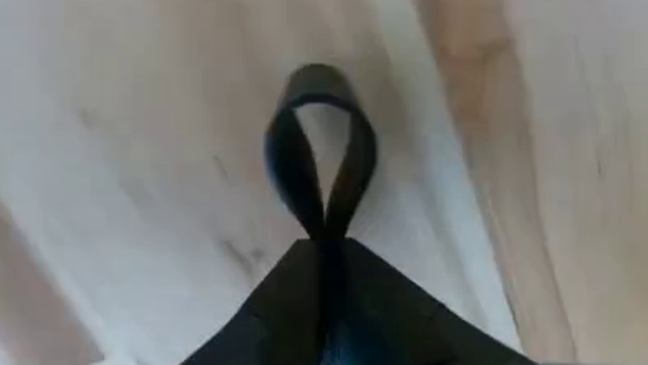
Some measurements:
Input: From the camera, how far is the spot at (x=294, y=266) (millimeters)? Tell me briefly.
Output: From the viewpoint of this photo, the spot at (x=294, y=266) is 90 mm away.
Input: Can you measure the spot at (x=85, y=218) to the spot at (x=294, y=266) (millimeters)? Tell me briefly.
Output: As the crow flies, the spot at (x=85, y=218) to the spot at (x=294, y=266) is 45 mm.
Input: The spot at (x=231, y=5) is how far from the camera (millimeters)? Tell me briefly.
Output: The range from the camera to the spot at (x=231, y=5) is 93 mm.
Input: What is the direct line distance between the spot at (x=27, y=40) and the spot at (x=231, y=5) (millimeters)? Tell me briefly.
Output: The distance of the spot at (x=27, y=40) from the spot at (x=231, y=5) is about 37 mm.
